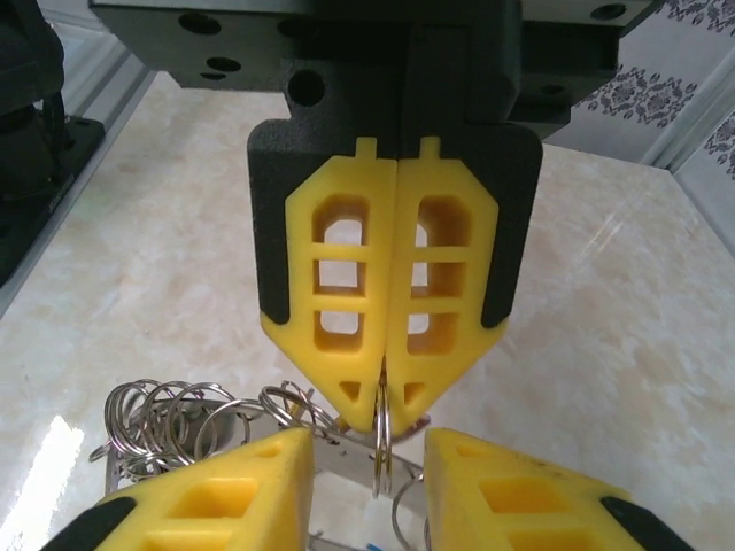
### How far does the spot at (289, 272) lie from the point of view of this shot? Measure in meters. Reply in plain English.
The spot at (289, 272) lies at roughly 0.087 m from the camera.

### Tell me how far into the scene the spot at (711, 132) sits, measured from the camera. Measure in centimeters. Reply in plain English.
The spot at (711, 132) sits 64.6 cm from the camera.

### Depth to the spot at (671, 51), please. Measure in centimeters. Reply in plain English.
The distance between the lens and the spot at (671, 51) is 59.5 cm.

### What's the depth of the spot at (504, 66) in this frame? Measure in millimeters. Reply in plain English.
The camera sees the spot at (504, 66) at a depth of 75 mm.

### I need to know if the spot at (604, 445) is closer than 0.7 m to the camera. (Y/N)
Y

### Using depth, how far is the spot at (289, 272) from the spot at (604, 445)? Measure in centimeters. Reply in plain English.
The actual distance between the spot at (289, 272) and the spot at (604, 445) is close to 33.3 cm.

